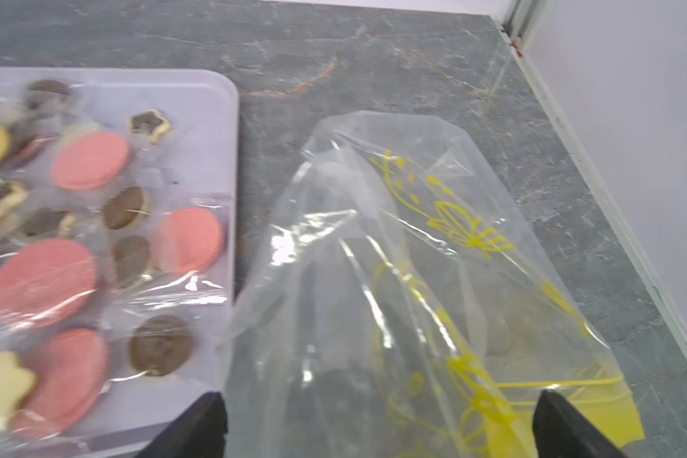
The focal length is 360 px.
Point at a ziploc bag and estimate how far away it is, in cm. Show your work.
Location: (447, 295)
Opposite edges: (233, 326), (590, 326)
Size in pixels = 590 - 233 = 357 px
True size ≈ 23.9 cm
Depth = focal length × true size / size in pixels = 360 × 23.9 / 357 = 24.1 cm
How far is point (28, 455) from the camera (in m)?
0.16
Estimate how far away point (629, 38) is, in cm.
36.2
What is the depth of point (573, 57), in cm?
42.2
